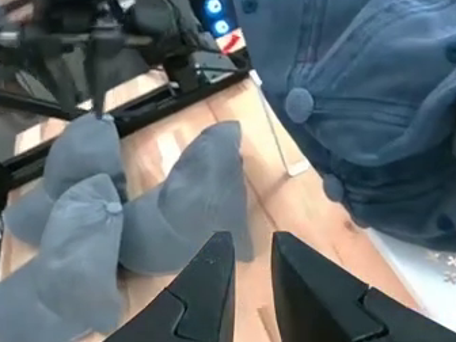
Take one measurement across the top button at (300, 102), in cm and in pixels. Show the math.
True span ≈ 1.6 cm
Edge pixels: (287, 116), (310, 93)
Apparent span = sqrt((310 - 287)^2 + (116 - 93)^2) = 33 px
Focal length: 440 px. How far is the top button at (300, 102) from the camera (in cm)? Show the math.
Depth = focal length * true span / apparent span = 440 * 1.6 / 33 = 21.3 cm
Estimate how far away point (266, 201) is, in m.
0.550
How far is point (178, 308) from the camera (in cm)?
6.7
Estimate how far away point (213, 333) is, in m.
0.060
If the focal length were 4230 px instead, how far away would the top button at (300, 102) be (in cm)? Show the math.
Depth = focal length * true span / apparent span = 4230 * 1.6 / 33 = 205.1 cm
